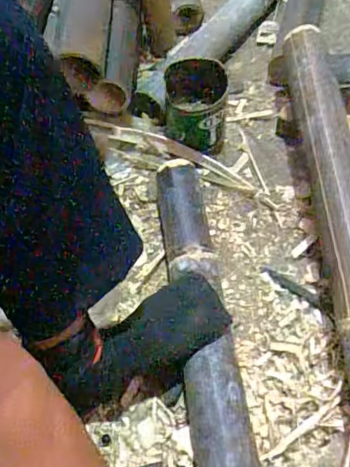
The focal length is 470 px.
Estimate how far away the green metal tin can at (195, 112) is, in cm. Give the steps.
Opposite edges: (203, 57), (203, 153)
Actual size ≈ 15.8 cm
Size in the image = 153 − 57 = 96 px
Distance from the camera = focal length × actual size / size in the image = 470 × 15.8 / 96 = 77.4 cm
